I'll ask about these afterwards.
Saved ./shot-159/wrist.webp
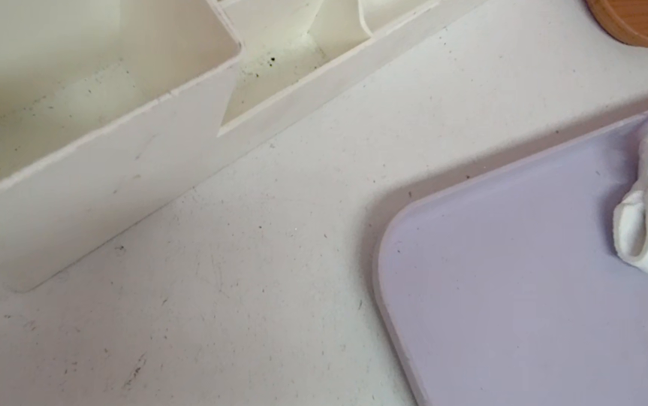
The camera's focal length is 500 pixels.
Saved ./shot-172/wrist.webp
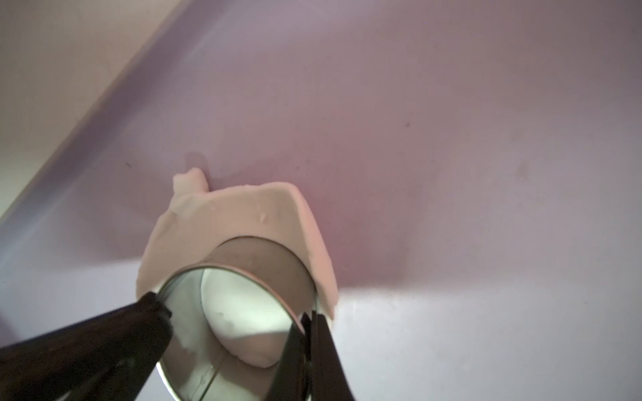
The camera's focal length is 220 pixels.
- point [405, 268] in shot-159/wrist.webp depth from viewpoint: 23 cm
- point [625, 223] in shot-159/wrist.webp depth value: 28 cm
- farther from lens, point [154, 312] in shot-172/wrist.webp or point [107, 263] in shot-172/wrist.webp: point [107, 263] in shot-172/wrist.webp
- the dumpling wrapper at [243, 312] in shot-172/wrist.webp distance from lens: 12 cm
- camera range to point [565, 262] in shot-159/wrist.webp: 27 cm
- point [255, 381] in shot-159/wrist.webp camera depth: 19 cm
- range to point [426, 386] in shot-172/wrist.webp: 12 cm
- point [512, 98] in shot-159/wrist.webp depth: 29 cm
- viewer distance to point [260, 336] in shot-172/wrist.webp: 12 cm
